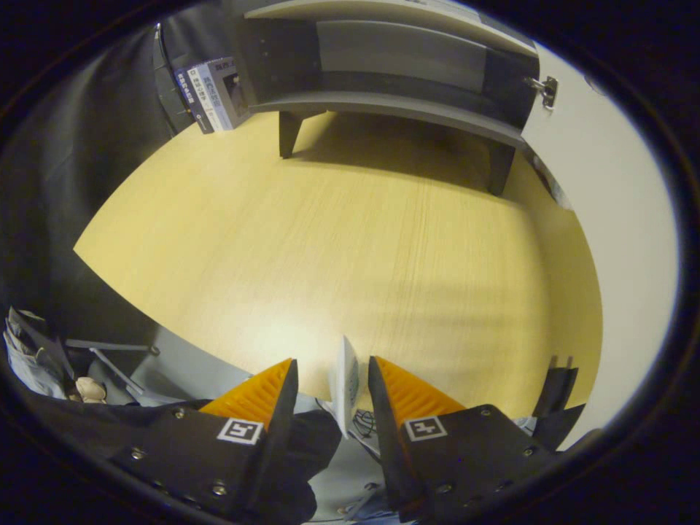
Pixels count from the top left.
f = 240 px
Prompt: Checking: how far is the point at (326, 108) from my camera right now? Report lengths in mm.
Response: 221 millimeters

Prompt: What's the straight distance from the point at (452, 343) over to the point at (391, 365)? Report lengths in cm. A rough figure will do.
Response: 9 centimeters

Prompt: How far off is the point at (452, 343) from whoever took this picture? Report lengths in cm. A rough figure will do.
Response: 19 centimeters

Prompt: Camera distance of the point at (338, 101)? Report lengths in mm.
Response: 213 millimeters

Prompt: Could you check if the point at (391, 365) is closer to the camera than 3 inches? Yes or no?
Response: no

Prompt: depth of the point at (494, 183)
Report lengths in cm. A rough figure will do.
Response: 27 centimeters

